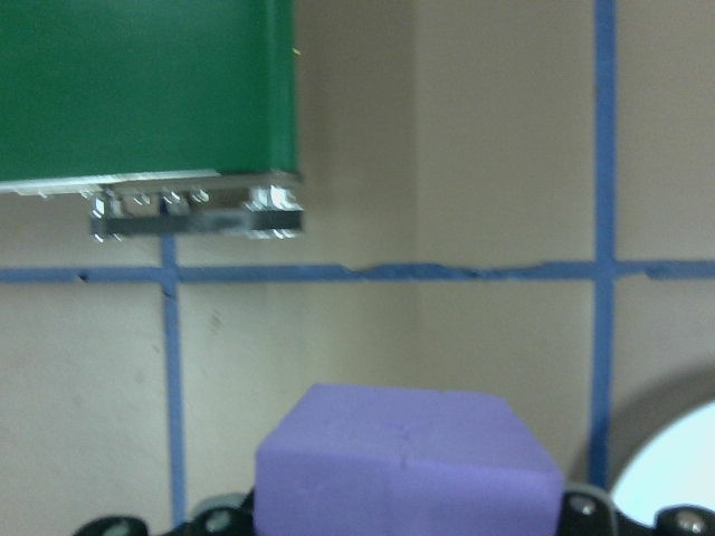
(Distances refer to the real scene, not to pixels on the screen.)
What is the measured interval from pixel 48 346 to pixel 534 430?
0.302 meters

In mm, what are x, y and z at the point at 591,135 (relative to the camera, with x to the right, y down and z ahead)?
(117, -67, 263)

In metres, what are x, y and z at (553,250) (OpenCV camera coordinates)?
(0.101, -0.009, 0.272)

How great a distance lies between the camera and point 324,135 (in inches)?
11.32

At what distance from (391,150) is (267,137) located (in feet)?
0.260

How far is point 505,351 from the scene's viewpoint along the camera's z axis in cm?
28.1

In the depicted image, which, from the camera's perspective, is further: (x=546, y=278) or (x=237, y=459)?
(x=237, y=459)

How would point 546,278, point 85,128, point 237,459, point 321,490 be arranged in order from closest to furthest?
point 321,490
point 85,128
point 546,278
point 237,459

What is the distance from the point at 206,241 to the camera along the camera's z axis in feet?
1.004

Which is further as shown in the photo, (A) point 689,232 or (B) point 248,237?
(B) point 248,237

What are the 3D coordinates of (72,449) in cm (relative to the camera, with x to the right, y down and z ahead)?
(-18.9, 11.9, 33.5)

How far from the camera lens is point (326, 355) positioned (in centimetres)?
29.8

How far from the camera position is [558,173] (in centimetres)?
26.8

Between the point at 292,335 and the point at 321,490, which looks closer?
the point at 321,490

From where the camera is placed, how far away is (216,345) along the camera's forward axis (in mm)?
310

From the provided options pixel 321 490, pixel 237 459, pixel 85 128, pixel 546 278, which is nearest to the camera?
pixel 321 490

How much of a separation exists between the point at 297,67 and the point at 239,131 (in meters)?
0.079

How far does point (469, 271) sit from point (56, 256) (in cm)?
25.5

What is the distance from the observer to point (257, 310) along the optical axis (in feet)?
0.995

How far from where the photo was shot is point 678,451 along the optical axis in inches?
10.41

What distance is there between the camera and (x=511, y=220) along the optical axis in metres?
0.274

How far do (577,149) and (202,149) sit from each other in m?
0.185

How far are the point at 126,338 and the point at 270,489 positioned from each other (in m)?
0.242
